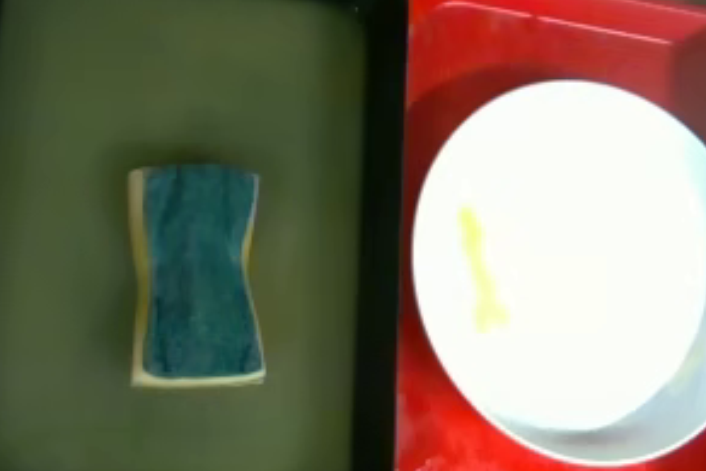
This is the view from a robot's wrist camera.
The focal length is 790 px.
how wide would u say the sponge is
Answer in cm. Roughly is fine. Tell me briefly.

About 4 cm across.

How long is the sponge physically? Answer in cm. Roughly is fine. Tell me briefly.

Around 9 cm long.

